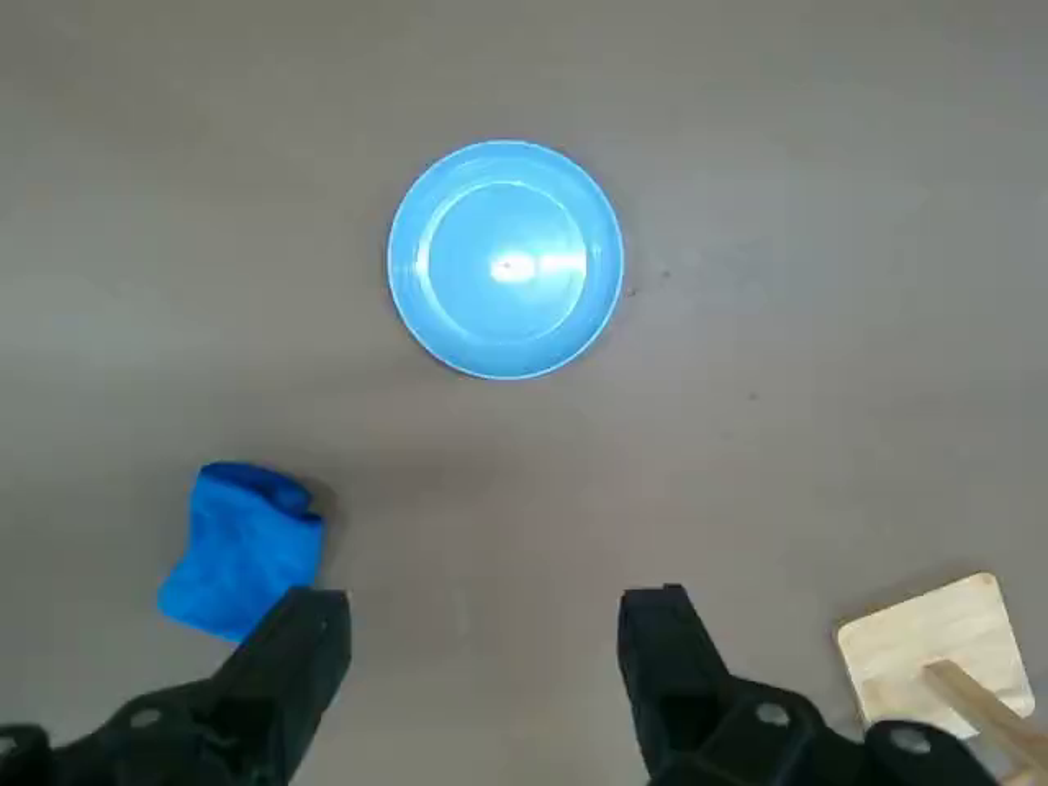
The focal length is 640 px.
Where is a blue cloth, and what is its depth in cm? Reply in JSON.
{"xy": [243, 546], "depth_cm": 54.8}
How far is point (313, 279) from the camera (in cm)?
55.3
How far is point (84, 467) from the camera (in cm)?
57.5
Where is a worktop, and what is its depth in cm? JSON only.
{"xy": [817, 197], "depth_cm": 55.0}
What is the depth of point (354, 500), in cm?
58.3
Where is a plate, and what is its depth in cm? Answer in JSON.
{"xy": [506, 261], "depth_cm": 54.9}
